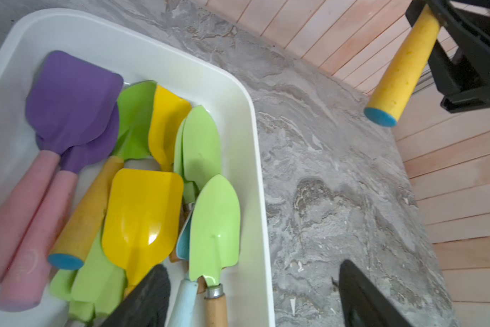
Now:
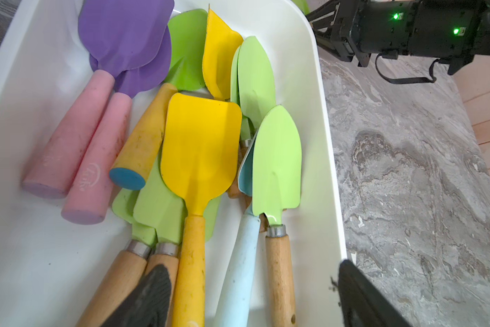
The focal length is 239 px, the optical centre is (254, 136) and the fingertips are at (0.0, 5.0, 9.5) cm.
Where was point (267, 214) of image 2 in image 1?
[205, 276]
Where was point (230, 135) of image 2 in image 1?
[172, 203]
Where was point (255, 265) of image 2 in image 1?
out of view
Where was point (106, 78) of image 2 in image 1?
[51, 157]
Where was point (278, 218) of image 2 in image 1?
[216, 278]
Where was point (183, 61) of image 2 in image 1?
[131, 131]
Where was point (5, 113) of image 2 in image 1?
out of view
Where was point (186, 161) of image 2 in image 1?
[128, 232]
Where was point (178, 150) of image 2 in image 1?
[121, 223]
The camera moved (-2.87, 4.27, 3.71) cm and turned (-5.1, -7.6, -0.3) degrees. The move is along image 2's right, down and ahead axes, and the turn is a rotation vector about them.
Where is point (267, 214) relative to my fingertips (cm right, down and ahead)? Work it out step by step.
Same point in image 1: (205, 276)
Lens distortion: small, but non-square pixels can throw off triangulation
Depth ≈ 21.8 cm
Right of the camera ≈ 1.2 cm
Down from the camera ≈ 6.6 cm
Offset = (right, down, depth) − fingertips = (1.2, 6.6, 21.8) − (0.0, 5.0, 9.5) = (1.2, 1.6, 12.3) cm
If I closed now, would that point be between the fingertips? no
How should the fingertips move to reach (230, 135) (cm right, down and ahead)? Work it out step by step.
Same point in image 1: (172, 203)
Lens distortion: small, but non-square pixels can throw off triangulation
Depth ≈ 22.2 cm
Right of the camera = (x − centre x) × depth / focal length = (230 − 254) × 22.2 / 239 = -2.2 cm
Down from the camera = (y − centre y) × depth / focal length = (135 − 136) × 22.2 / 239 = -0.1 cm
Offset = (right, down, depth) − fingertips = (-2.2, -0.1, 22.2) − (0.0, 5.0, 9.5) = (-2.2, -5.1, 12.7) cm
If I closed now, would that point be between the fingertips? no
